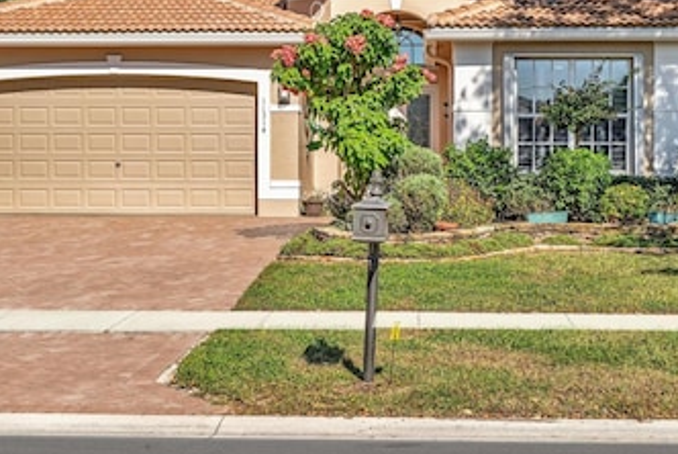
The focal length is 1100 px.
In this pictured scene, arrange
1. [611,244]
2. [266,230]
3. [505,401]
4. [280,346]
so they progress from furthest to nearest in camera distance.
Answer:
[266,230] > [611,244] > [280,346] > [505,401]

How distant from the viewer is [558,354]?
9.27 m

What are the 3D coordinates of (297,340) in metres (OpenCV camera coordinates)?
(-0.37, 1.01, 9.94)

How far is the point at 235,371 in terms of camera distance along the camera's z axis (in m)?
8.80

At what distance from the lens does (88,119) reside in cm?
2042

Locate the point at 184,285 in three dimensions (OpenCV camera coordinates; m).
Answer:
(-1.82, 0.68, 13.17)

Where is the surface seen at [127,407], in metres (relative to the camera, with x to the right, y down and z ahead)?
(-1.50, 1.28, 8.00)

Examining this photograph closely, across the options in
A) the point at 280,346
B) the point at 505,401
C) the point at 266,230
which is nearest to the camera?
the point at 505,401

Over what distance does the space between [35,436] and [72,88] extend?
13.9 meters

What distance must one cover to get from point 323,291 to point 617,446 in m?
5.59

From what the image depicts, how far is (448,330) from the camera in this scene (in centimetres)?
1037

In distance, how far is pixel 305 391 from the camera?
27.2 feet

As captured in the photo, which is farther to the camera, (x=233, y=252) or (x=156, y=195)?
(x=156, y=195)

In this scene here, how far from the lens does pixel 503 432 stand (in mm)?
7414

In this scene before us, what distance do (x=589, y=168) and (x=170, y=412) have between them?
34.9 feet

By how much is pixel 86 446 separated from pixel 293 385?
1.76 meters

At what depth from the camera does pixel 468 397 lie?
803 centimetres

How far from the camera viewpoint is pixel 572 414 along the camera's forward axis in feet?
25.2

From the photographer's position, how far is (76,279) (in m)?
13.6

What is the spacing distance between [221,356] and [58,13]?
42.7 feet

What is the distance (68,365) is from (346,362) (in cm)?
231

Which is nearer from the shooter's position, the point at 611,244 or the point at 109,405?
the point at 109,405

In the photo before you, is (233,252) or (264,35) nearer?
(233,252)
